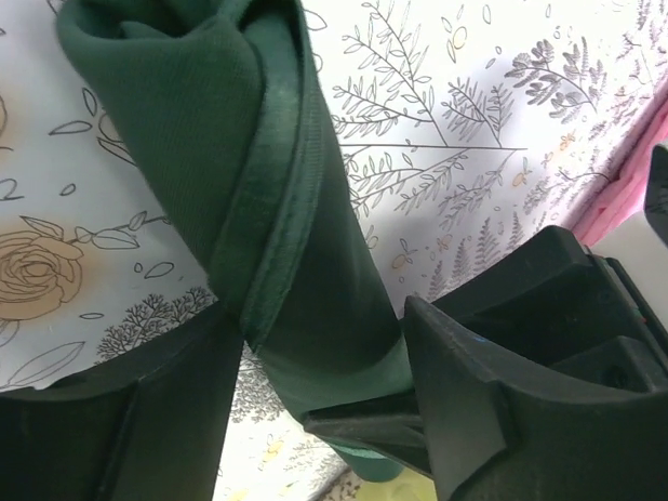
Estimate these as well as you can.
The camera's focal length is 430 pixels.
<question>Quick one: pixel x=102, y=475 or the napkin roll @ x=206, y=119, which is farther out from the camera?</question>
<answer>For the napkin roll @ x=206, y=119 versus pixel x=102, y=475, the deeper object is the napkin roll @ x=206, y=119.</answer>
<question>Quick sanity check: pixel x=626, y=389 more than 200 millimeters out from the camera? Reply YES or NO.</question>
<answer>NO</answer>
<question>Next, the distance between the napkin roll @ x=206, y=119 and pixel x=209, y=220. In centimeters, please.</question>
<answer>A string stretched from the napkin roll @ x=206, y=119 to pixel x=209, y=220 would measure 2 centimeters.</answer>
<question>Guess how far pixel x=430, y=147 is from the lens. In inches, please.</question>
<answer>Measured from the camera, pixel x=430, y=147 is 7 inches away.</answer>
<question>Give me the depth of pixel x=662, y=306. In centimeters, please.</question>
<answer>The distance between the lens and pixel x=662, y=306 is 15 centimeters.</answer>
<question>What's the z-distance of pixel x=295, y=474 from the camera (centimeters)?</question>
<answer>Measured from the camera, pixel x=295, y=474 is 26 centimeters away.</answer>
